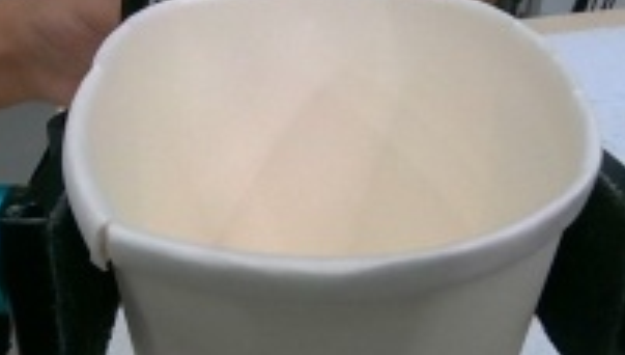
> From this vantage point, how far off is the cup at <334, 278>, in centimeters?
around 6.1 cm
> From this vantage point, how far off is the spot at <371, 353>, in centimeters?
around 6.8 cm
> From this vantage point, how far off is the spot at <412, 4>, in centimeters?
around 10.5 cm
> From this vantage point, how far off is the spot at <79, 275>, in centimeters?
around 8.1 cm
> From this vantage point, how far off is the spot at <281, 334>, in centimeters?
around 6.6 cm
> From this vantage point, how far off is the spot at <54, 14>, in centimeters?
around 30.8 cm
